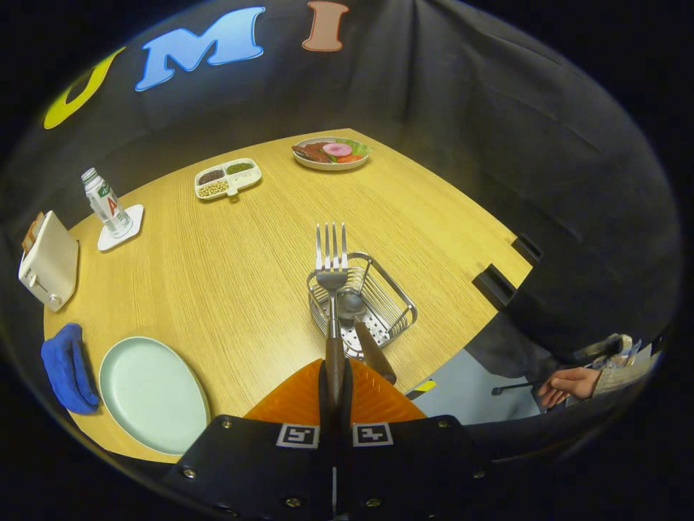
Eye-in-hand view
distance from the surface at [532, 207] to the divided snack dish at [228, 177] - 74.6 centimetres
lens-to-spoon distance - 26.3 centimetres
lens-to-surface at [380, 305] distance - 25.9 centimetres
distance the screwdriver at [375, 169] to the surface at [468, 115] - not visible
